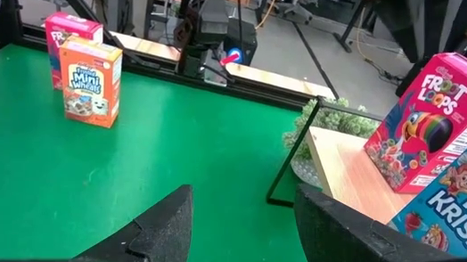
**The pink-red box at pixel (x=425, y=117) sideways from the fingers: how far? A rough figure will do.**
Right by 182 millimetres.

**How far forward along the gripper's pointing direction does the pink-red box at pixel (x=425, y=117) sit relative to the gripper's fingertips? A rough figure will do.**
Roughly 176 millimetres.

